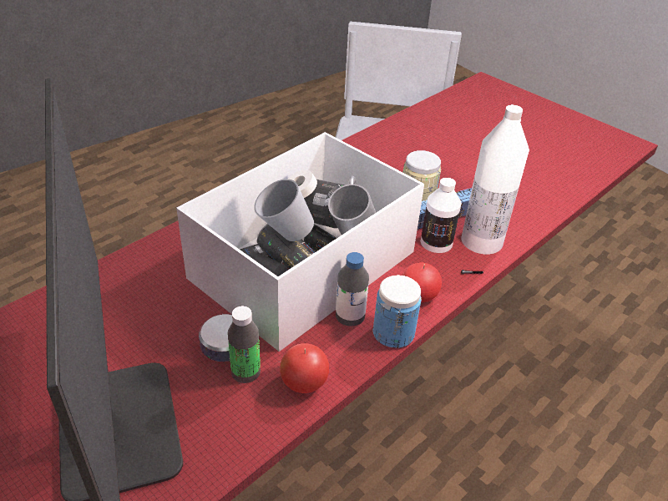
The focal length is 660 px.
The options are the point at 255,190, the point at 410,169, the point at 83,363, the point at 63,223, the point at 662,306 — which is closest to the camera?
the point at 83,363

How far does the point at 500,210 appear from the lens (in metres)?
1.288

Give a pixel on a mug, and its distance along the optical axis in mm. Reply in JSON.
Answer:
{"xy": [350, 205], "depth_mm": 1288}

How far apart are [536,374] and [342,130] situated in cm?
117.7

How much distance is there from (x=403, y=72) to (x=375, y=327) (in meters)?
1.631

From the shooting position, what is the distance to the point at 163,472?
0.946 m

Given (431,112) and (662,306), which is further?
(662,306)

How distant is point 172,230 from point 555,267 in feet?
6.113

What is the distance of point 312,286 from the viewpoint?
1.118 metres

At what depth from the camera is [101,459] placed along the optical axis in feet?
2.303

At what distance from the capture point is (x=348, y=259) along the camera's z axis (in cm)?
111.7

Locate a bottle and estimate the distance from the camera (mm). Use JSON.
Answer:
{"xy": [351, 290], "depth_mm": 1134}

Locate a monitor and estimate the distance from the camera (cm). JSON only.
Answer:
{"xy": [86, 356], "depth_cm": 73.5}

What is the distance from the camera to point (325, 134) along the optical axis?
4.500 feet

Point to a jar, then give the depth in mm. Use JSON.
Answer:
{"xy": [397, 311], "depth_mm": 1092}

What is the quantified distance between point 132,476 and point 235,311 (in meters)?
0.275

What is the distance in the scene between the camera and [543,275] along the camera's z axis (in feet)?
8.855

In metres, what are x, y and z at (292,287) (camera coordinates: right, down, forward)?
(-0.067, 0.061, 1.072)

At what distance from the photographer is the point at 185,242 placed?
47.11 inches

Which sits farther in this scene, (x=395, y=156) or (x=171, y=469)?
(x=395, y=156)

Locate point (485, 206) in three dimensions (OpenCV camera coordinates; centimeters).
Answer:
(29.7, -8.6, 128.8)
